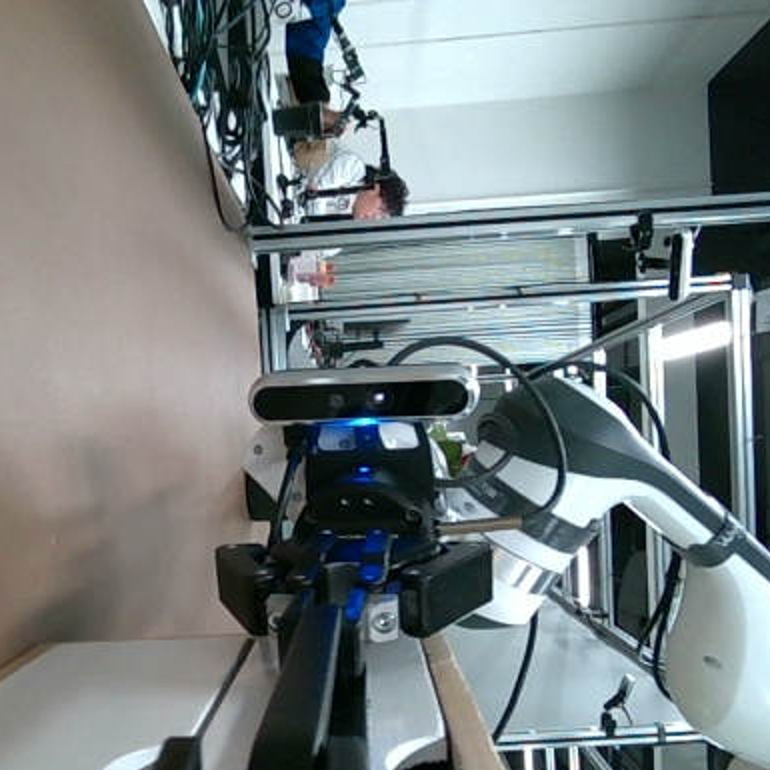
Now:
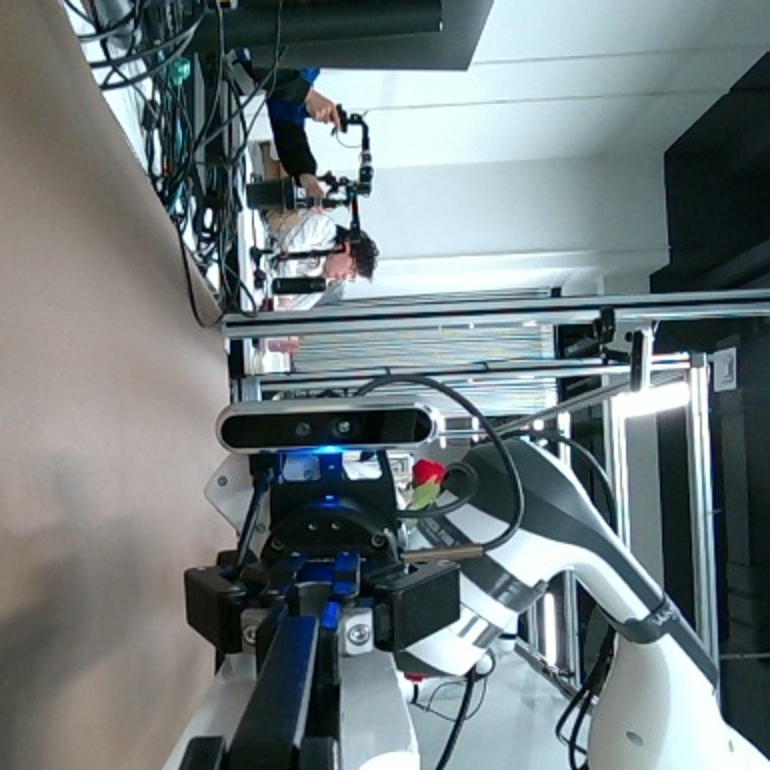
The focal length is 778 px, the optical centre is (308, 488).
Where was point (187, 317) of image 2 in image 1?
[212, 220]
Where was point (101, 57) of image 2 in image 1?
out of view
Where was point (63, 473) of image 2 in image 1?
[85, 309]
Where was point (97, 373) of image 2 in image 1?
[119, 225]
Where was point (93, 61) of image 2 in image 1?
out of view
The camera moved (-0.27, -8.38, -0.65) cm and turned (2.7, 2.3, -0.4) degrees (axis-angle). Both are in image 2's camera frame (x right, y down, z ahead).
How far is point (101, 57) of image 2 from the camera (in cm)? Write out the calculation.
Same point in image 1: out of view, so can't triangulate
Depth by eye ≈ 65.5 cm
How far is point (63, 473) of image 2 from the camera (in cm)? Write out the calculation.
Same point in image 1: (85, 309)
Lens distortion: small
Without the rotation = (85, 309) rotated by (-2.7, -2.3, 0.4) degrees = (54, 344)
Shift in y = 344 − 473 = -129 px
Pixels from centre = 344 − 488 = -144 px
Depth = (focal length × move down − pixels from centre × move ahead) ÷ shift = (778 × (-8.38) − (-144) × (-0.65)) ÷ (-129) = (-6519.64 − 93.6) ÷ (-129) = -6613.24 ÷ (-129) = 51.3 cm
